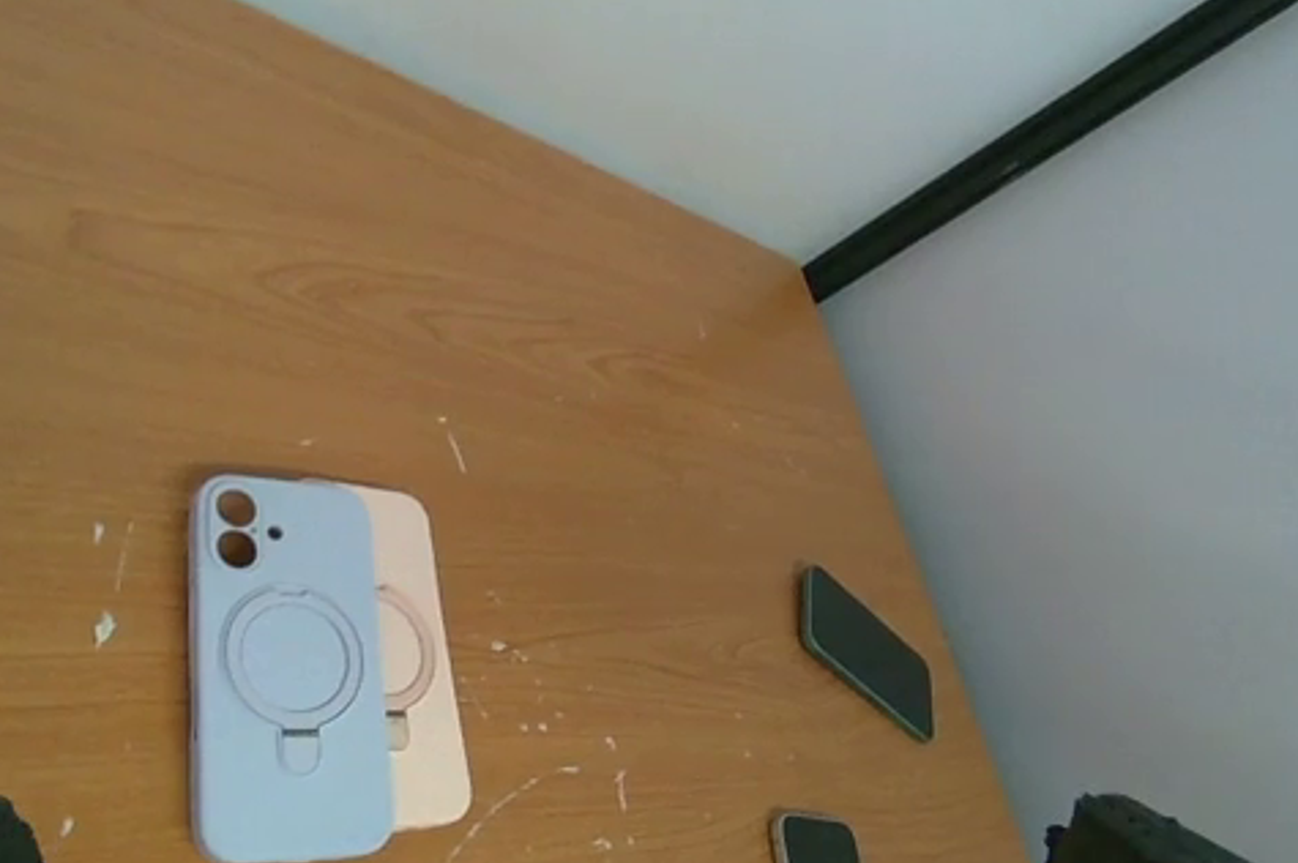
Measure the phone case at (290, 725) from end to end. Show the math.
True size: about 15.0 cm
Edges: (287, 481), (293, 860)
Size in pixels = sqrt((293 - 287)^2 + (860 - 481)^2) = 379 px
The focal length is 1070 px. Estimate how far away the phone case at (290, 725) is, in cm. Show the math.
Distance from the camera = focal length * true size / size in pixels = 1070 * 15.0 / 379 = 42.3 cm
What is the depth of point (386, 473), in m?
0.518
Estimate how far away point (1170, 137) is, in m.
0.829
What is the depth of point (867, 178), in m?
0.921
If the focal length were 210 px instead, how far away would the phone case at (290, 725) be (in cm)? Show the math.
Distance from the camera = focal length * true size / size in pixels = 210 * 15.0 / 379 = 8.3 cm
